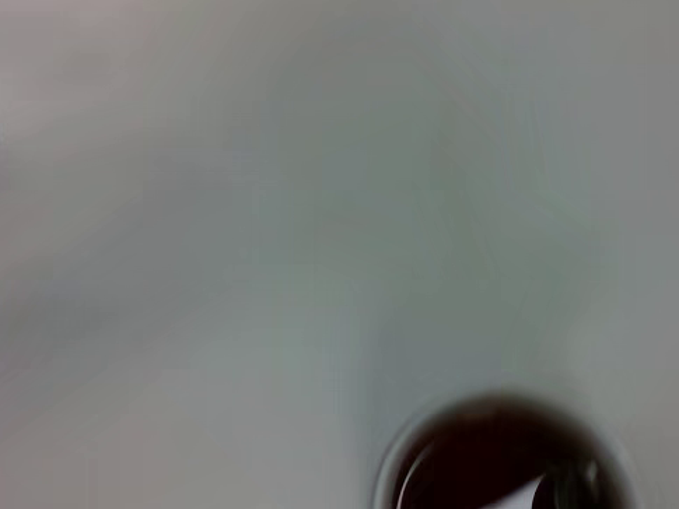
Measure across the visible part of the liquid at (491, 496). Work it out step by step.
Actual size ~ 8.6 cm
Edges: (394, 496), (619, 496)
Size in pixels = 619 - 394 = 225 px
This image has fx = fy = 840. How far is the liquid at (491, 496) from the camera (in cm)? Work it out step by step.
Depth = focal length * actual size / size in pixels = 840 * 8.6 / 225 = 32.1 cm
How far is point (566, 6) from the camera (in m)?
0.41
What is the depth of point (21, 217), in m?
0.38
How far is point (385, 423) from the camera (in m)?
0.34
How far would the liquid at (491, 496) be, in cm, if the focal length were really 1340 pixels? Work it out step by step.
Depth = focal length * actual size / size in pixels = 1340 * 8.6 / 225 = 51.2 cm
